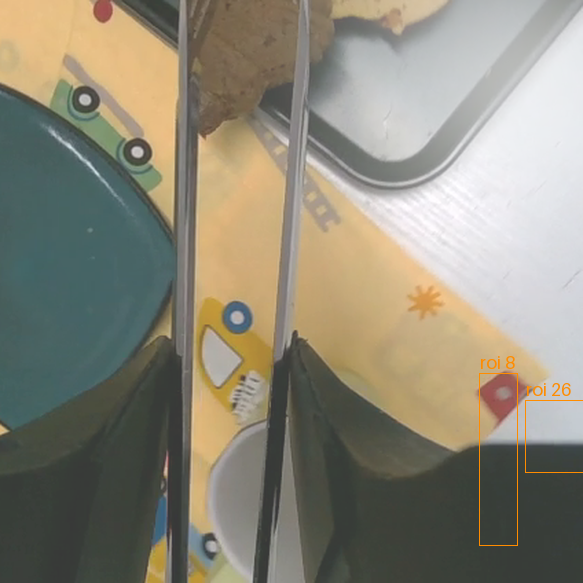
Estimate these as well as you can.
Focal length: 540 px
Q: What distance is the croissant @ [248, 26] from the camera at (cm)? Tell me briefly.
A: The croissant @ [248, 26] appears at a camera distance of 24.4 centimeters.
